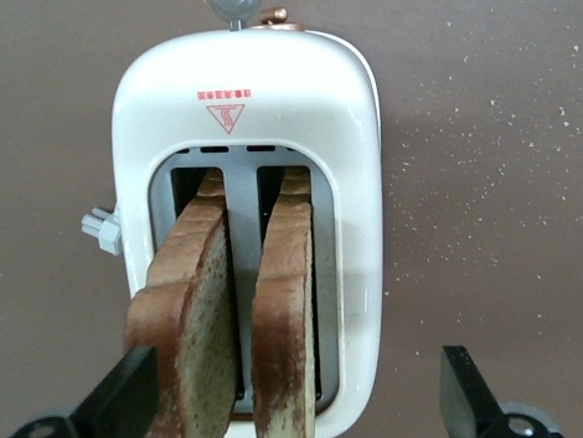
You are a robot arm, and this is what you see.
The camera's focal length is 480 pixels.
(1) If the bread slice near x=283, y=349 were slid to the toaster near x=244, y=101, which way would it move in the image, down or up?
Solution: Up.
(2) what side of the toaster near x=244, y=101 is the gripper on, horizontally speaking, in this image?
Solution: Right.
